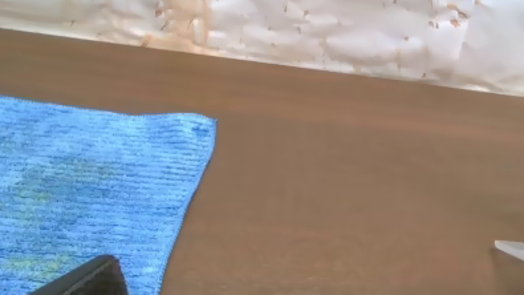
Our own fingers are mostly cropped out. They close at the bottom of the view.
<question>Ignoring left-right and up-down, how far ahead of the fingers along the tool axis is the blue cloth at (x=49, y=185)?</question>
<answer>Close to 19.5 centimeters.</answer>
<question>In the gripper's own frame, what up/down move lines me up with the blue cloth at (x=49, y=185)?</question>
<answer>The gripper should go 12.1 centimeters down.</answer>
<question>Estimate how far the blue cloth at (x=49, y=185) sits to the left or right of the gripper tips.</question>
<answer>Just about 22.9 centimeters to the left.</answer>
